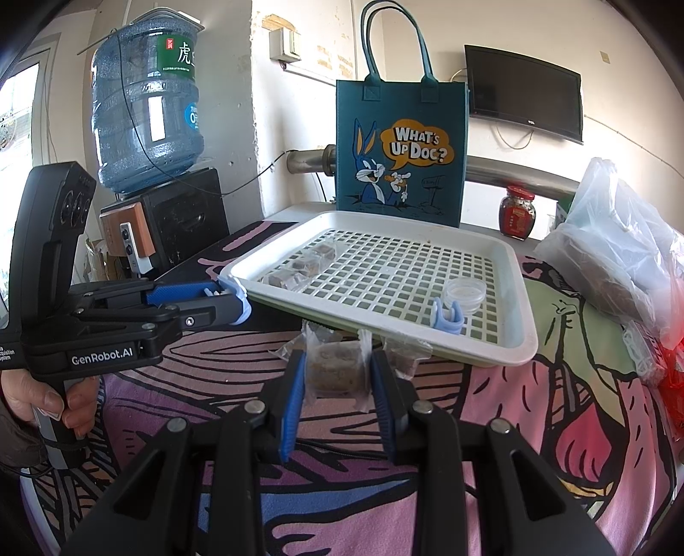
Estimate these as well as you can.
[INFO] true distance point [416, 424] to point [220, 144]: 66 cm
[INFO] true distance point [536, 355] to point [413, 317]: 13 cm
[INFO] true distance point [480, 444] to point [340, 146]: 52 cm
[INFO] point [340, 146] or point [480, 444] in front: Point [480, 444]
